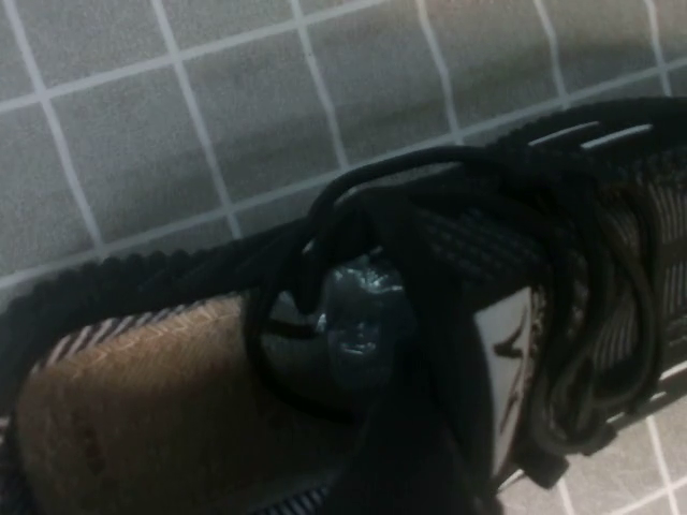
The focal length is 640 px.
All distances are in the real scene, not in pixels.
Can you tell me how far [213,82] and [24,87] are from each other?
0.175ft

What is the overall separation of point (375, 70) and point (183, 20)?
6.0cm

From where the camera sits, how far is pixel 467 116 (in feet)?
0.697

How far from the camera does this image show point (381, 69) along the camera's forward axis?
0.206 metres

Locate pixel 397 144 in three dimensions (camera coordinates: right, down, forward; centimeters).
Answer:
(2.1, -3.9, 20.9)

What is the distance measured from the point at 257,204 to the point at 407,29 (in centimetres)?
7.4

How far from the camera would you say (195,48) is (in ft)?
0.640

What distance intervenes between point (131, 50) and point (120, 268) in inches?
2.53

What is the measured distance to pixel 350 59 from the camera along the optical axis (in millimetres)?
204

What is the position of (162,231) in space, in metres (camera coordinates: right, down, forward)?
(-0.052, -0.010, 0.196)

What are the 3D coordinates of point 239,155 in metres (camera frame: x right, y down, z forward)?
(-0.029, -0.034, 0.199)

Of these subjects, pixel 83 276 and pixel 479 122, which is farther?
pixel 479 122

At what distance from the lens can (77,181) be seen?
0.191 meters

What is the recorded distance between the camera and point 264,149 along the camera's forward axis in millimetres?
201

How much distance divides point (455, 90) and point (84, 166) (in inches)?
4.65

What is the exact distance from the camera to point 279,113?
20.1cm

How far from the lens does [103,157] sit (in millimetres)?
192

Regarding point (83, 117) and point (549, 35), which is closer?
point (83, 117)

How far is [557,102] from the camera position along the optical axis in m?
0.218

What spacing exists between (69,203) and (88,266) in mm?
19
